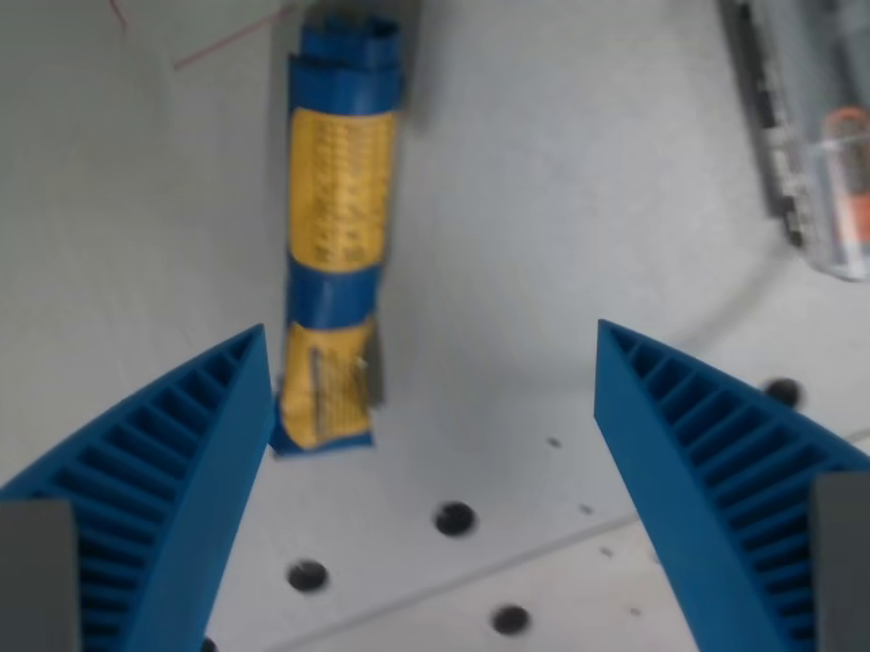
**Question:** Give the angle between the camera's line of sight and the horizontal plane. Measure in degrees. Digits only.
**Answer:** 65

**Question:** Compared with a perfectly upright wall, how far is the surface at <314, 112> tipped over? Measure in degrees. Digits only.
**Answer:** 52

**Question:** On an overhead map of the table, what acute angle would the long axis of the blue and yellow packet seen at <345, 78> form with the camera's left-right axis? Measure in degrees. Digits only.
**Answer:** 84

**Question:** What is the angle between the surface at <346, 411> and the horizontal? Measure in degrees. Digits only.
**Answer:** 29

